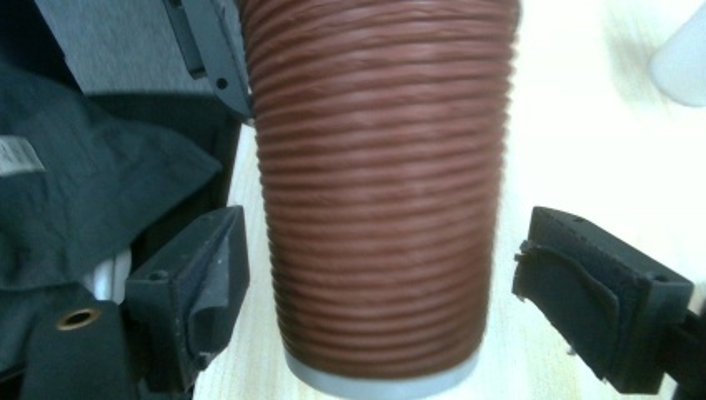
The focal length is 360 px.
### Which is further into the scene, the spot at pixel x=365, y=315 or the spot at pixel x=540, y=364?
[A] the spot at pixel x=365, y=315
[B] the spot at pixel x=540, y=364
B

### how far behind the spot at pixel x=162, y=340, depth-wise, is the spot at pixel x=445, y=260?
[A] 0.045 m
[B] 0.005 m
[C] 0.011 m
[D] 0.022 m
D

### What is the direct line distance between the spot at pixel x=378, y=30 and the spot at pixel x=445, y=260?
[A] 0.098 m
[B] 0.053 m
B

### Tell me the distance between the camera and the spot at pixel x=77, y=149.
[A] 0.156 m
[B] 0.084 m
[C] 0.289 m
C

